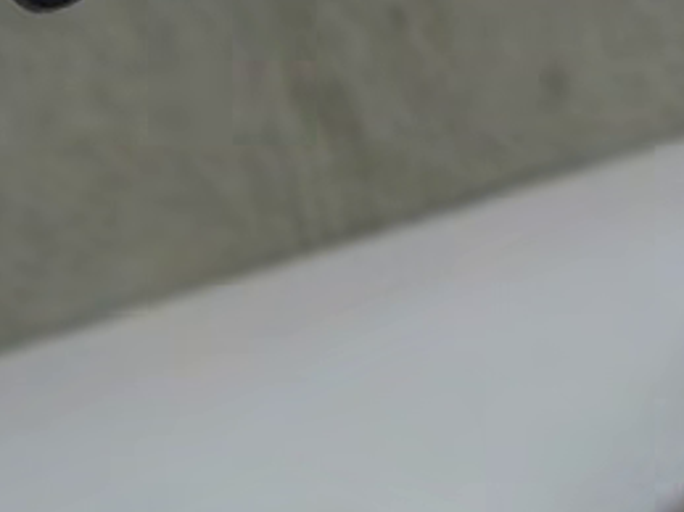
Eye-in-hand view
**Question:** Which is the more distant of pixel x=217, y=167 and pixel x=489, y=341?
**Answer:** pixel x=217, y=167

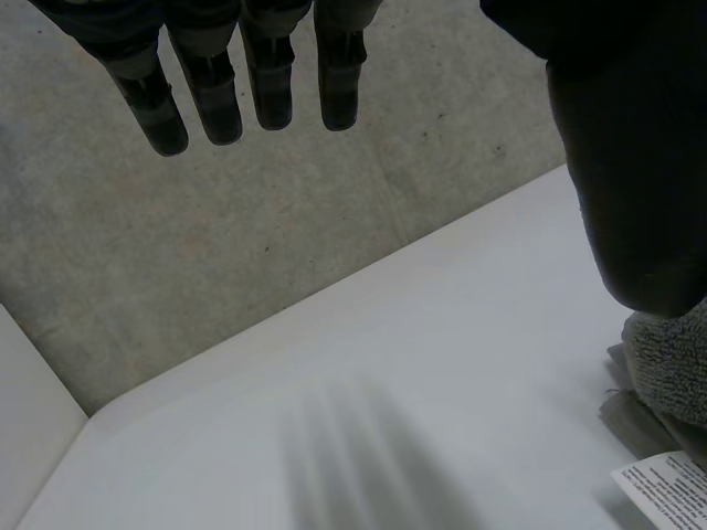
**Question:** Which is the more distant of pixel x=137, y=242 and pixel x=571, y=290?
**Answer:** pixel x=137, y=242

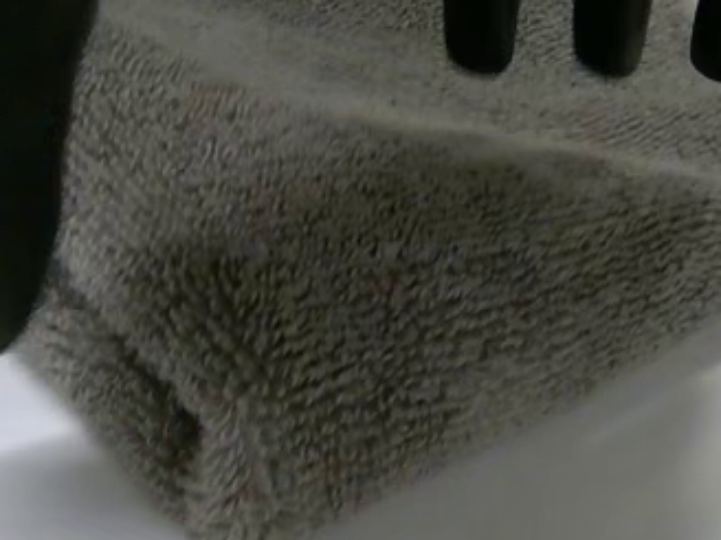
**Question:** Which is the more distant of pixel x=695, y=538 and pixel x=719, y=356?
**Answer:** pixel x=719, y=356

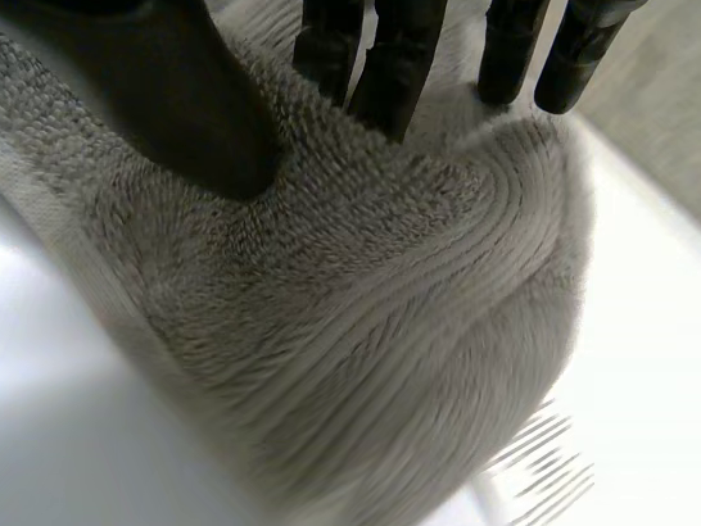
**Question:** Which is the more distant of pixel x=634, y=80 and pixel x=695, y=262?
**Answer:** pixel x=634, y=80

